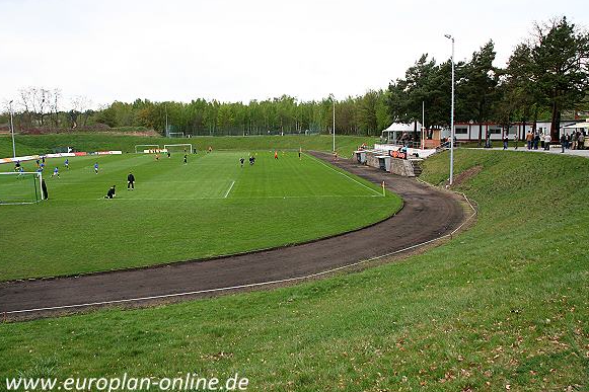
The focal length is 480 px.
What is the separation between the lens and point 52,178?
55040 millimetres

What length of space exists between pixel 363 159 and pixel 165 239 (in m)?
54.6

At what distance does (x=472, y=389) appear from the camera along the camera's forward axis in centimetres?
738

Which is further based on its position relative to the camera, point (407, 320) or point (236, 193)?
point (236, 193)

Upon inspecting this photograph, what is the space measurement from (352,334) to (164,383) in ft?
13.1

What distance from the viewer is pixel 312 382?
27.0ft

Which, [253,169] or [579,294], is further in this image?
[253,169]

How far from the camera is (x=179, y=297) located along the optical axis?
54.6 ft

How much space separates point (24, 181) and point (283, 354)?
2005 inches

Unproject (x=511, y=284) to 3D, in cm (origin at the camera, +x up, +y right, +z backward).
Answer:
(-226, 555, -1233)

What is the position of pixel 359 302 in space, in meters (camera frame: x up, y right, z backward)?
(-3.03, 1.85, -13.74)

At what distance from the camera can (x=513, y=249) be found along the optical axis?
53.9 feet

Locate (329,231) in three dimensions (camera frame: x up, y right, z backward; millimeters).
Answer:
(-1915, 1913, -26035)

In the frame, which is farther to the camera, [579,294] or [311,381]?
[579,294]

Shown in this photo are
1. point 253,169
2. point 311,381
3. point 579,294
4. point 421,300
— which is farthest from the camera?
point 253,169

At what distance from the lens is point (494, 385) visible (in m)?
7.40

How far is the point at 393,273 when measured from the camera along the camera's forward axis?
1694 cm

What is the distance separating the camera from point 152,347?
11032 millimetres

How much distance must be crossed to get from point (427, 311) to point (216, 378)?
5127 millimetres

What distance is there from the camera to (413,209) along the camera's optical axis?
33175 mm

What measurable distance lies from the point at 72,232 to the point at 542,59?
4687cm

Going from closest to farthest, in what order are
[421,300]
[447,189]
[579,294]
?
[579,294], [421,300], [447,189]

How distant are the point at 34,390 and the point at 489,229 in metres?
21.4
